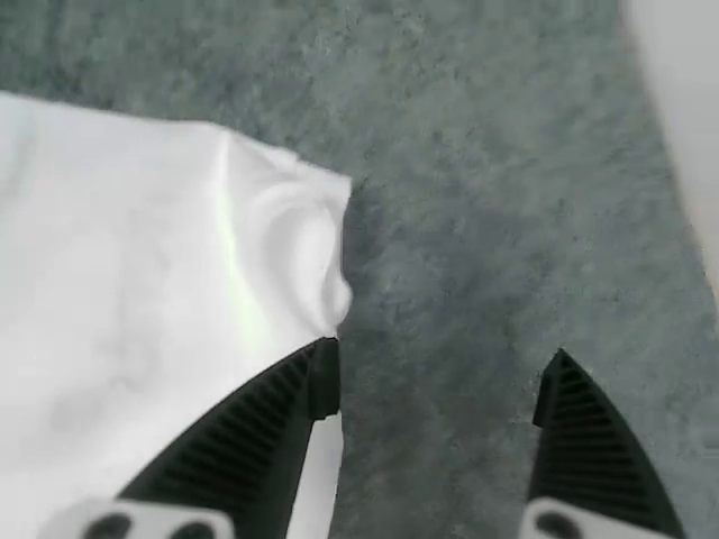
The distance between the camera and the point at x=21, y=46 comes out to 14 cm.
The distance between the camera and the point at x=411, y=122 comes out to 19 cm.
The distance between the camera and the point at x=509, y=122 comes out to 20 cm.
